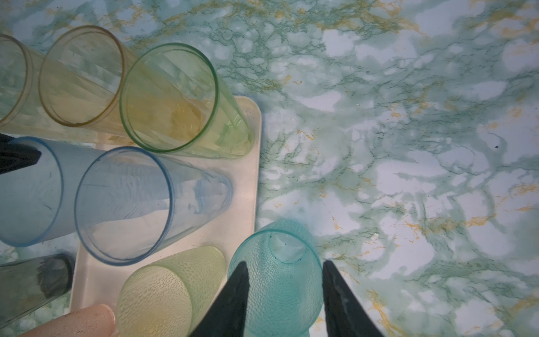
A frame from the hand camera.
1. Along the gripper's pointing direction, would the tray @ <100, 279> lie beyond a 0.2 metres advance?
Nope
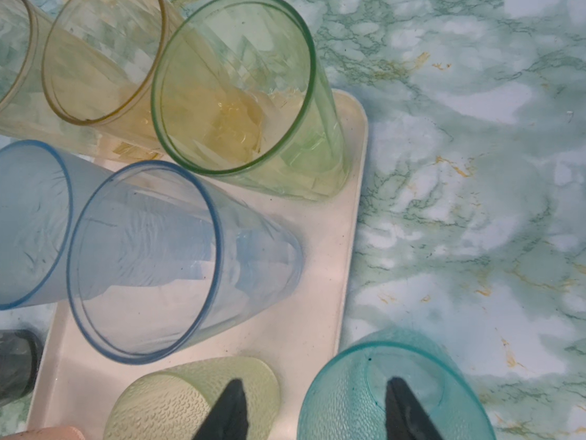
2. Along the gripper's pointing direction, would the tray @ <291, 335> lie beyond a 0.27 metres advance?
Nope
